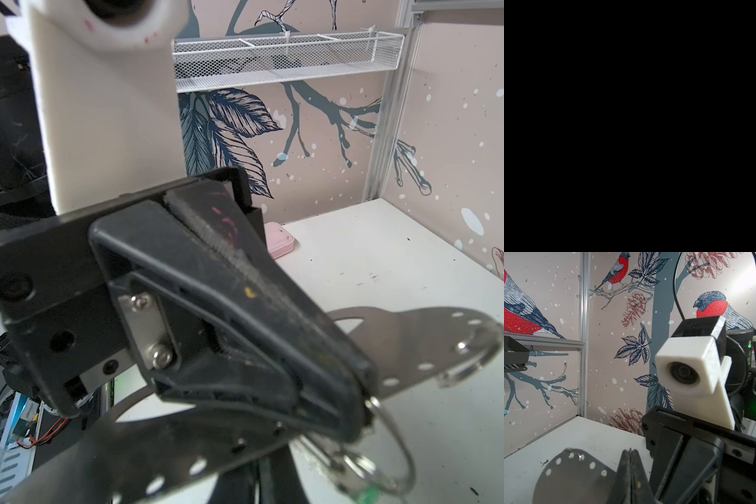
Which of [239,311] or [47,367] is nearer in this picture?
[239,311]

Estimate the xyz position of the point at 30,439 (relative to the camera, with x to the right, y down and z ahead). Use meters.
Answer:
(-0.285, 0.226, 0.374)

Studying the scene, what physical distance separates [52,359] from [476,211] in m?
0.746

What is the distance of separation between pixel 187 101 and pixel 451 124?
56.0 cm

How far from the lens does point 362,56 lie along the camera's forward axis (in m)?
0.577

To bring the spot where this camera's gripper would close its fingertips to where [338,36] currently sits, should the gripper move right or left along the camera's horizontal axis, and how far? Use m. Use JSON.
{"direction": "right", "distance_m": 0.168}

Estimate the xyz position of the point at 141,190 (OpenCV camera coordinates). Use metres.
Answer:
(-0.041, -0.022, 0.107)

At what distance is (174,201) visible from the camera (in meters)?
0.091

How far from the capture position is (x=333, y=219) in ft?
2.380

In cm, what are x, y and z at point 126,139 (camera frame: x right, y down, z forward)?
(-4.2, -3.5, 9.5)

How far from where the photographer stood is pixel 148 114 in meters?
0.096

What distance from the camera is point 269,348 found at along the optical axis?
0.199ft

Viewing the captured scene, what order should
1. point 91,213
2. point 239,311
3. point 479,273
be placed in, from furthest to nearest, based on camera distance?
point 479,273 → point 91,213 → point 239,311

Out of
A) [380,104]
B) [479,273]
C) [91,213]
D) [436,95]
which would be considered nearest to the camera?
[91,213]

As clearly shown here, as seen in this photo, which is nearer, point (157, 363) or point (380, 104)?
point (157, 363)

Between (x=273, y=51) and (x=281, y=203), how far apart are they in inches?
13.30

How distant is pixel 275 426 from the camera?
75 millimetres

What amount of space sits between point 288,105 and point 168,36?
0.615 meters

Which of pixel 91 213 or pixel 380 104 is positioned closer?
pixel 91 213

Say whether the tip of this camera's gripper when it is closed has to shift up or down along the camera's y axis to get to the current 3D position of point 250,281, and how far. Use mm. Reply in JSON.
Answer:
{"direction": "up", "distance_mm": 42}

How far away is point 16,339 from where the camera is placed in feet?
0.276

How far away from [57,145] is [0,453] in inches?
18.57

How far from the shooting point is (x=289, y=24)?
54.7 cm

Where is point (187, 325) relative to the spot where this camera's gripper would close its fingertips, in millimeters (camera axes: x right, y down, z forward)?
(-23, -26, 1)

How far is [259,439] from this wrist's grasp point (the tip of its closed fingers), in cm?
2.2

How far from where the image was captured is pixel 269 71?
535mm

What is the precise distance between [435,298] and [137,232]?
1.891 ft
